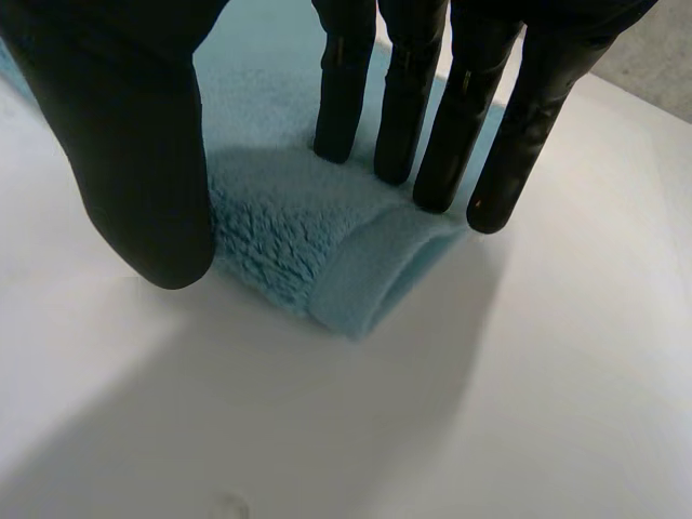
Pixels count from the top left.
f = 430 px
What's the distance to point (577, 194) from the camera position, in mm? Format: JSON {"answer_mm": 235}
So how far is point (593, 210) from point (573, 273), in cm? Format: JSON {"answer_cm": 6.9}
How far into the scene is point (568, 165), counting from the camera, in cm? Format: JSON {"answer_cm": 25.9}
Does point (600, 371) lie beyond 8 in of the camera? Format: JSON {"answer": false}
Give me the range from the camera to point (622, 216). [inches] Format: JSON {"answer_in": 9.3}
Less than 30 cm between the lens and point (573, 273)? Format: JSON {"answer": true}
